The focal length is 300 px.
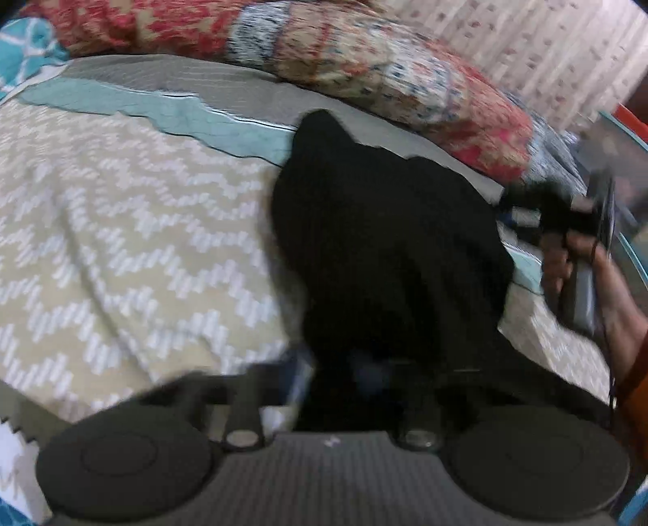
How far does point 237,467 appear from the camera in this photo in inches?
1.95

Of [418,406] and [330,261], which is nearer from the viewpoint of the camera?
[418,406]

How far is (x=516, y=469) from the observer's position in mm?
43

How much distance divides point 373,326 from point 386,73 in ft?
1.38

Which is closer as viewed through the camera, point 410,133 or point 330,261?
point 330,261

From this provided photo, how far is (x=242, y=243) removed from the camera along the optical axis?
184 millimetres

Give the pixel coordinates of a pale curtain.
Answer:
[547,49]

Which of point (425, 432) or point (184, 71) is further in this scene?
point (184, 71)

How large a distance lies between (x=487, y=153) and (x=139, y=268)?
0.58m

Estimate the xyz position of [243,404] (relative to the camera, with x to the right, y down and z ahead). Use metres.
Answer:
(-0.024, 0.033, 0.073)

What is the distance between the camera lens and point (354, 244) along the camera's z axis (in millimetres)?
162

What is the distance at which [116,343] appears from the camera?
0.11 meters

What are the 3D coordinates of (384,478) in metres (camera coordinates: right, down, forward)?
(0.010, 0.038, 0.048)

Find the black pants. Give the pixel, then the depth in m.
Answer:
[385, 243], 0.165 m

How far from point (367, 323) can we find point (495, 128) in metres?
0.53

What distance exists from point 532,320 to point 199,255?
34.8cm

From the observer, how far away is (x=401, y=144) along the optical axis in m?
0.42

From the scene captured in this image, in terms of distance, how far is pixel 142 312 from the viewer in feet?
0.41

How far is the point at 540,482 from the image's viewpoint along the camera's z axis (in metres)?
0.04
